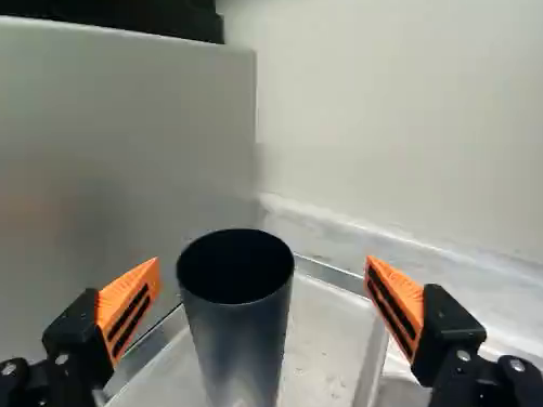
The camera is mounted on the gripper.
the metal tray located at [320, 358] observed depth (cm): 30.3
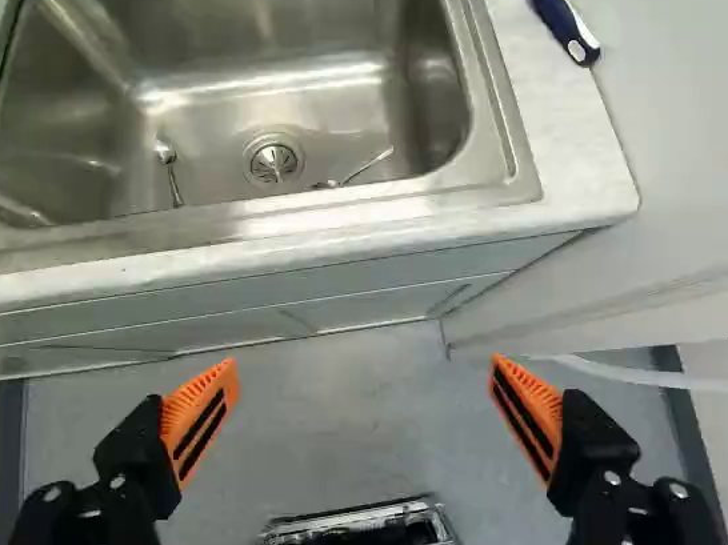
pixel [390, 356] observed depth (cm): 109.9
